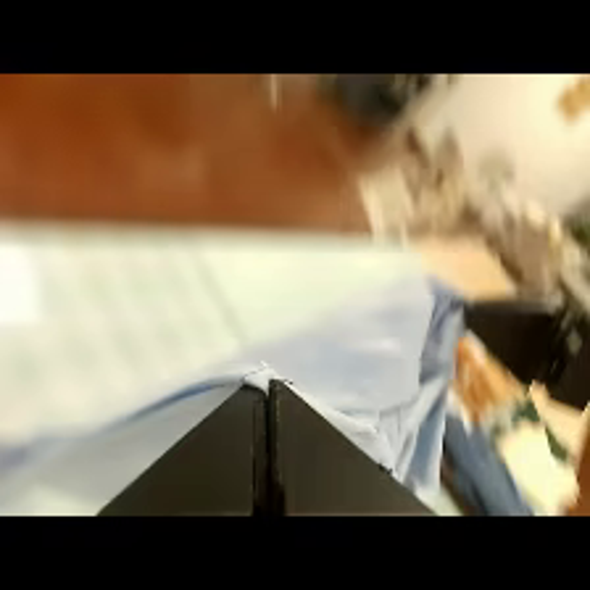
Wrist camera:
the surface at (272, 280) depth (from camera) (millimetres): 1192
camera-to-surface at (230, 269) distance (millimetres): 1096
the surface at (85, 404) depth from viewpoint (millimetres): 699
